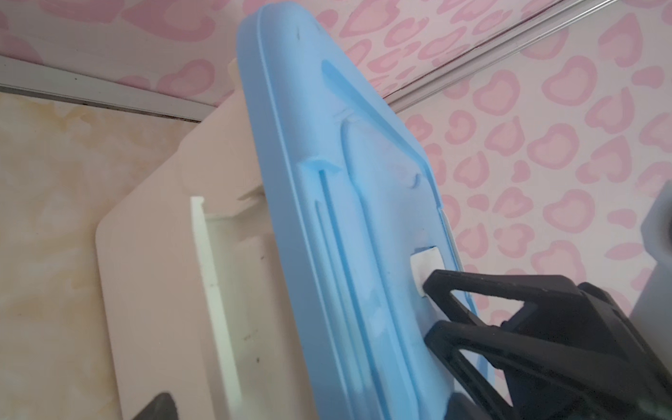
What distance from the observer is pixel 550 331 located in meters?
0.196

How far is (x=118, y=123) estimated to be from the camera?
0.244 m

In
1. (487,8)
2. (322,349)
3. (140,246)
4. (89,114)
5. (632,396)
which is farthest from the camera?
(487,8)

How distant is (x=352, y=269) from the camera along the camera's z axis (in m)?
0.110

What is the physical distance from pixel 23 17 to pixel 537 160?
690 mm

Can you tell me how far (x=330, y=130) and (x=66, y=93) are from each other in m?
0.232

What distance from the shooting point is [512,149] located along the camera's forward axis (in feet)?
2.029

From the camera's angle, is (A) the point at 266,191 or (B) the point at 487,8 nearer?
(A) the point at 266,191

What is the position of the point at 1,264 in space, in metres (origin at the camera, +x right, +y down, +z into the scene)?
(-0.178, 0.027, 0.154)

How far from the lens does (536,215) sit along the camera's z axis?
2.030 ft

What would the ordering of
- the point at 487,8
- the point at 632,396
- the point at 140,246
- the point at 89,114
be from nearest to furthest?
the point at 632,396, the point at 140,246, the point at 89,114, the point at 487,8

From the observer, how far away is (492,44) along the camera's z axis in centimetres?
58.1

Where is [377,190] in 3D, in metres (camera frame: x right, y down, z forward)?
(0.020, -0.009, 0.168)

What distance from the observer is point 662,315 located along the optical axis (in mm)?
163

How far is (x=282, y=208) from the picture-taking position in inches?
4.00

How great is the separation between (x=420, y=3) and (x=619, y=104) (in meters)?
0.401

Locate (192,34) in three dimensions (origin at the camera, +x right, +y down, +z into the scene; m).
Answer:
(-0.122, -0.137, 0.267)

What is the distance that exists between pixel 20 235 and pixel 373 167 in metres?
0.199

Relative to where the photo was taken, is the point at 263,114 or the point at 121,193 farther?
the point at 121,193

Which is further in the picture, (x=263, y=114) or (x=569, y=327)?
(x=569, y=327)

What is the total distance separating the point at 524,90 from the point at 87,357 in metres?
0.692

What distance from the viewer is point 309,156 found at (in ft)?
0.349

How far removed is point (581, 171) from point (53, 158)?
71.4cm
